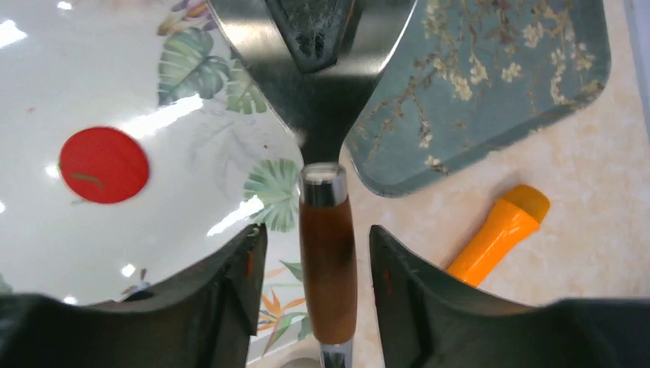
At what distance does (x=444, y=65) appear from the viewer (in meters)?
0.327

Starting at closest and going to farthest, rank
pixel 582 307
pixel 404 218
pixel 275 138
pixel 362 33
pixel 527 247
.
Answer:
pixel 582 307 → pixel 362 33 → pixel 275 138 → pixel 404 218 → pixel 527 247

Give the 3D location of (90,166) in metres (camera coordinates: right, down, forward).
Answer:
(-0.192, -0.016, 0.268)

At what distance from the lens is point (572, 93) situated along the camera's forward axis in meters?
0.367

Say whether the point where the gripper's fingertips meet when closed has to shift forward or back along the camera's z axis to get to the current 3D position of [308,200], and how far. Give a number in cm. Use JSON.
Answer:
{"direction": "back", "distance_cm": 2.2}

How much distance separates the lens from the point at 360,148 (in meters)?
0.325

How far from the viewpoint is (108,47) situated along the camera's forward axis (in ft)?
0.851

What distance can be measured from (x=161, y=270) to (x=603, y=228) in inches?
20.50

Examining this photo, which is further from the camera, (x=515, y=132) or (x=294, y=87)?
(x=515, y=132)

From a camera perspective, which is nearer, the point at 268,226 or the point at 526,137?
the point at 268,226

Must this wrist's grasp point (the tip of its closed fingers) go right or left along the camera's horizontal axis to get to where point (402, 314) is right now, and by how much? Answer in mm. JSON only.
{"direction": "right", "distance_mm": 24}

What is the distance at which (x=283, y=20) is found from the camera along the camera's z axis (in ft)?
0.330

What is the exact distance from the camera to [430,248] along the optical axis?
1.204 feet

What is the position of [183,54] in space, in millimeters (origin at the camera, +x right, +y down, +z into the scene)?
(-117, -109, 273)

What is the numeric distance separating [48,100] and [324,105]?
262mm

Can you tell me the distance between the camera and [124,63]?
264 mm

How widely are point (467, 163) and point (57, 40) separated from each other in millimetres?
376

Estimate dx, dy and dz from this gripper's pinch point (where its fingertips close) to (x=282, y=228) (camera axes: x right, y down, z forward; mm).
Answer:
(-37, 21, 171)

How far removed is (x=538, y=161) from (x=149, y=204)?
16.19 inches

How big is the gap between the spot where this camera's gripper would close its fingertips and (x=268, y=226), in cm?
17.6

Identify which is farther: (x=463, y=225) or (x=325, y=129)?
(x=463, y=225)

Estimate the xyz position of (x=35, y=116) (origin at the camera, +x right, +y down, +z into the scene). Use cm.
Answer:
(-22.7, -5.5, 25.6)

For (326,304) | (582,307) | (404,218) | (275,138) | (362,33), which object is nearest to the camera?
(582,307)

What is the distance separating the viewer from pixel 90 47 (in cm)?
25.7

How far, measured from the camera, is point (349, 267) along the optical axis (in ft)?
0.461

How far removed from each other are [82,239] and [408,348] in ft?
0.997

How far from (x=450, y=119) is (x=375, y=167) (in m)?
0.093
